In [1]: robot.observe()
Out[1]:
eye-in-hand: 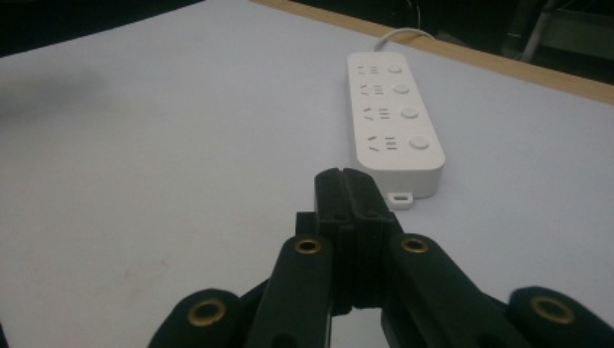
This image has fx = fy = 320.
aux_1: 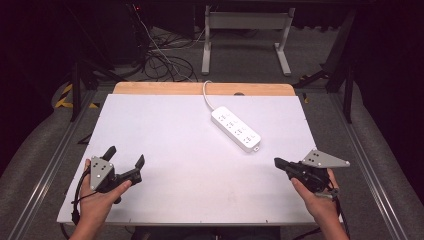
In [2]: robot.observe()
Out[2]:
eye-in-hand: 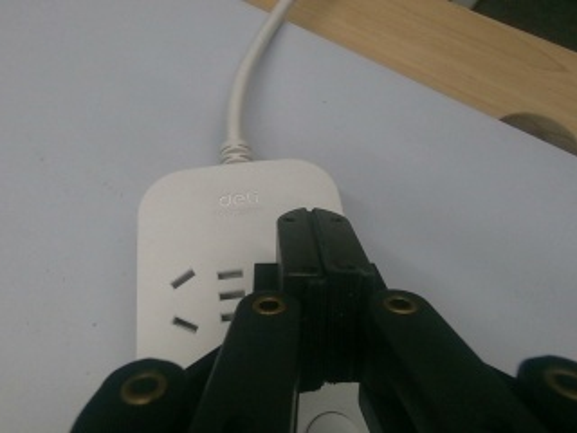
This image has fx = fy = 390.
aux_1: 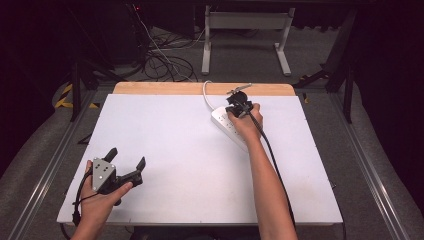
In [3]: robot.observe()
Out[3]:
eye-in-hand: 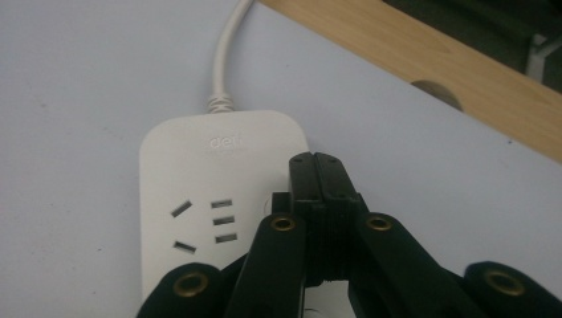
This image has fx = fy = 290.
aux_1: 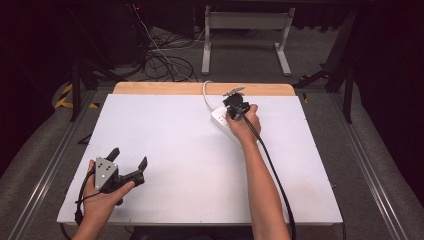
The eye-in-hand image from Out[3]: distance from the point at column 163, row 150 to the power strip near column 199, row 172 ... 1.7 cm
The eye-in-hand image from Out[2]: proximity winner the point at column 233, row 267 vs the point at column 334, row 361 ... the point at column 334, row 361
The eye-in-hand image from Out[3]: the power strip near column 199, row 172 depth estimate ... 11.0 cm
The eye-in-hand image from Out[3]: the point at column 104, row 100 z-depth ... 15.1 cm
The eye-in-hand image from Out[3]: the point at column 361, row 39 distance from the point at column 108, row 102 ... 18.7 cm
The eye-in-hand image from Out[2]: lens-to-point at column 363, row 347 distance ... 7.0 cm
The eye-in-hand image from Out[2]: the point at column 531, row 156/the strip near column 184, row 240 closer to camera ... the strip near column 184, row 240
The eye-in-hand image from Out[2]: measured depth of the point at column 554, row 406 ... 5.2 cm
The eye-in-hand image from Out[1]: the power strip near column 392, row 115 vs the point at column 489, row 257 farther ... the power strip near column 392, row 115
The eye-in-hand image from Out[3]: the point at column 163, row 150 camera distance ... 11.2 cm
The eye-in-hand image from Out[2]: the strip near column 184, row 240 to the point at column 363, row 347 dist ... 7.1 cm
